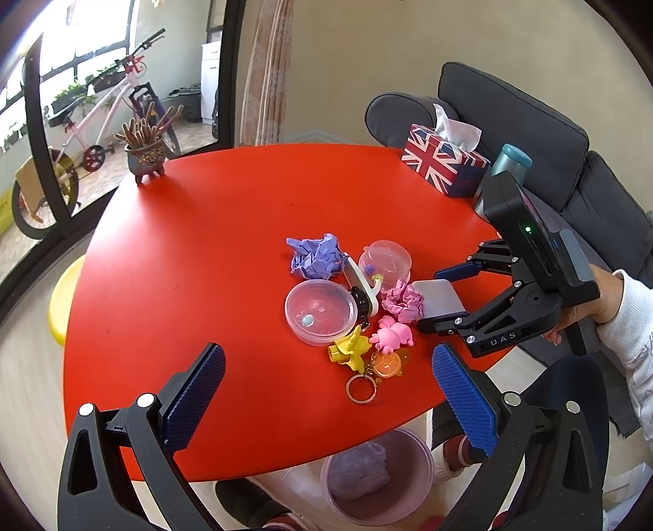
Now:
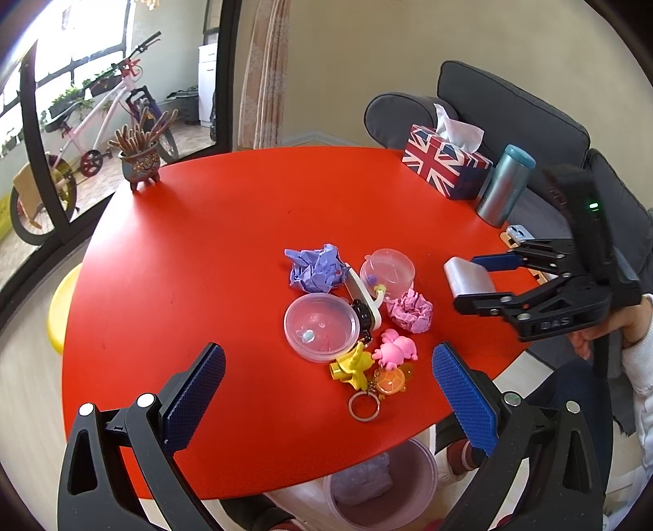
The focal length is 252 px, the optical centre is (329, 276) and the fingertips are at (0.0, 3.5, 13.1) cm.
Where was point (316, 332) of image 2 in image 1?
[316, 316]
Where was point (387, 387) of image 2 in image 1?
[384, 371]
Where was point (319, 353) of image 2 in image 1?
[319, 336]
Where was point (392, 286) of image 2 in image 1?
[389, 276]
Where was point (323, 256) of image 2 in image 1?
[324, 245]
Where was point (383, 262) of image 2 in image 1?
[381, 253]
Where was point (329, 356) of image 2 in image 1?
[328, 338]
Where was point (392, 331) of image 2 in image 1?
[389, 317]
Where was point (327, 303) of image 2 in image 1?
[326, 289]
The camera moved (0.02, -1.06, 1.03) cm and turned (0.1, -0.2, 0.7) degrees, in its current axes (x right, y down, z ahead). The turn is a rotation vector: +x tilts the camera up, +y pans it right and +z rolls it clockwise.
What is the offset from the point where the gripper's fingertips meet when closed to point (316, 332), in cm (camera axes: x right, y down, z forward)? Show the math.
In image 1: (316, 316)
Lens distortion: small
With the camera's turn undone = (316, 316) rotated by (-0.1, 0.2, -0.7) degrees = (317, 317)
Disparity in y = 317 - 332 = -15 px
Pixels from centre = 317 - 276 = 41 px
Depth = (focal length * move down - pixels from centre * move ahead) / disparity = (252 * (-1.06) - 41 * 1.03) / (-15) = (-267.12 - 42.23) / (-15) = -309.35 / (-15) = 20.6 cm
Right of the camera = (x - centre x) * depth / focal length = (316 - 329) * 20.6 / 252 = -1.1 cm
Down from the camera = (y - centre y) * depth / focal length = (332 - 276) * 20.6 / 252 = 4.6 cm
Offset = (right, down, depth) - fingertips = (-1.1, 4.6, 20.6) - (0.0, 3.5, 13.1) = (-1.1, 1.1, 7.5) cm
Would the fingertips close on that exact spot? no
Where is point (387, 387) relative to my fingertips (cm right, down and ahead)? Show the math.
In image 1: (384, 371)
Lens distortion: too large to triangulate
Depth by eye ~ 18.0 cm
Right of the camera ~ 4.6 cm
Down from the camera ~ 8.7 cm
Offset = (right, down, depth) - fingertips = (4.6, 8.7, 18.0) - (0.0, 3.5, 13.1) = (4.6, 5.2, 4.9) cm
Would the fingertips close on that exact spot? no
